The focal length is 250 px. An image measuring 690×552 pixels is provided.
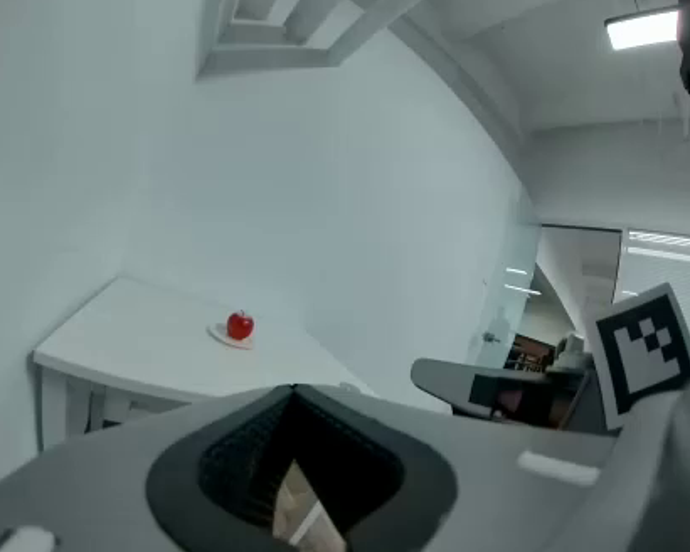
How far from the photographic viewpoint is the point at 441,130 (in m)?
1.483

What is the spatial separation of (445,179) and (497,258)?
0.921 meters

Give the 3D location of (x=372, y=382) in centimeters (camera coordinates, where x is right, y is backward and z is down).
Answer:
(17.1, -142.8, 61.7)

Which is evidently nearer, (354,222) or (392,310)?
(354,222)

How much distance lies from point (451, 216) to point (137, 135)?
1.678 meters

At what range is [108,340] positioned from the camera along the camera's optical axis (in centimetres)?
38.0

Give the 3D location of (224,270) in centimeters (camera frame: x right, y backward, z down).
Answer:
(-46.2, -90.6, -2.1)

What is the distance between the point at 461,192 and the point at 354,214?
93.1 centimetres

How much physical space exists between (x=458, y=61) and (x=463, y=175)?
0.950 m

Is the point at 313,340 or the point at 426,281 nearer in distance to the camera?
the point at 313,340

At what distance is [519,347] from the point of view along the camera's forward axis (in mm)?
2842

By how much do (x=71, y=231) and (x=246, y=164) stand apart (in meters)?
0.700

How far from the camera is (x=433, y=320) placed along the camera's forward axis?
1641mm

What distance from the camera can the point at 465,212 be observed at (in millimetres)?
1694

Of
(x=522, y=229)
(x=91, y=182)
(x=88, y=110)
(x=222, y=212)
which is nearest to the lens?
(x=88, y=110)

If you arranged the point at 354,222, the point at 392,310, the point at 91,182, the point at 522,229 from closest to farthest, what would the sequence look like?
1. the point at 91,182
2. the point at 354,222
3. the point at 392,310
4. the point at 522,229

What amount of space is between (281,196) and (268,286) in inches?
15.09

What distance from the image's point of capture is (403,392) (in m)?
1.601

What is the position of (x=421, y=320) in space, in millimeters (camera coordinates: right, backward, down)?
(478, -1573, 276)

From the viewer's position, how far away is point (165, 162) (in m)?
0.725

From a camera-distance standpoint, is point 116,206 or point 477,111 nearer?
point 116,206

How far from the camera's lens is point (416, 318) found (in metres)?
1.546

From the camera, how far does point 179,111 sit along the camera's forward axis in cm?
71.4
